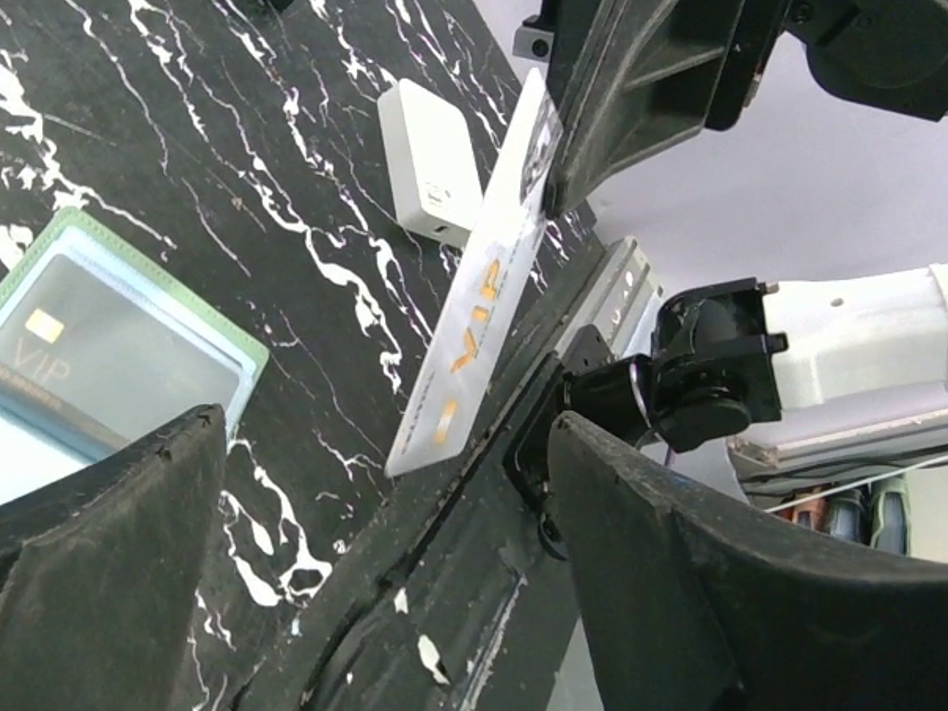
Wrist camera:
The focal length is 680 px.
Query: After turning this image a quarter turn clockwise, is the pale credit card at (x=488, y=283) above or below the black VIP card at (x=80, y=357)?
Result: Below.
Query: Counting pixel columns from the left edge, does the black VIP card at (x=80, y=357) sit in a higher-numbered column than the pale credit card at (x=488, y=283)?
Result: No.
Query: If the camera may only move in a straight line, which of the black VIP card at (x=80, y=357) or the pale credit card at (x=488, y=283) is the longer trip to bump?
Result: The black VIP card.
